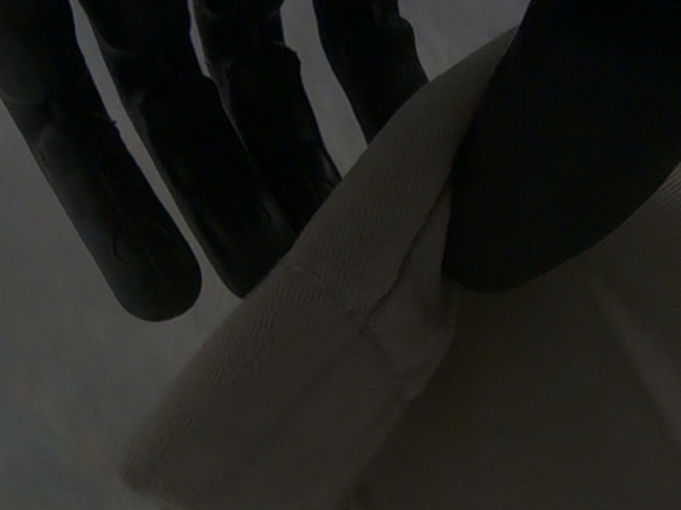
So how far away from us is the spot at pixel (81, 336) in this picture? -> About 69.1cm
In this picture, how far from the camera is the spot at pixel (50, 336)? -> About 68.6cm
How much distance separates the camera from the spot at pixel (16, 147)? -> About 73.4cm
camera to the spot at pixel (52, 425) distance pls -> About 66.2cm
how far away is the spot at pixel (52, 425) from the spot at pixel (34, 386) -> About 4.4cm
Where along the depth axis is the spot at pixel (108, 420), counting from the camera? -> About 67.3cm
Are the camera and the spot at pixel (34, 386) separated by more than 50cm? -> Yes
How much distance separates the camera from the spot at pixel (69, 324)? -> About 69.2cm
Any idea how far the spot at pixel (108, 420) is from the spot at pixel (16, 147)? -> About 31.5cm
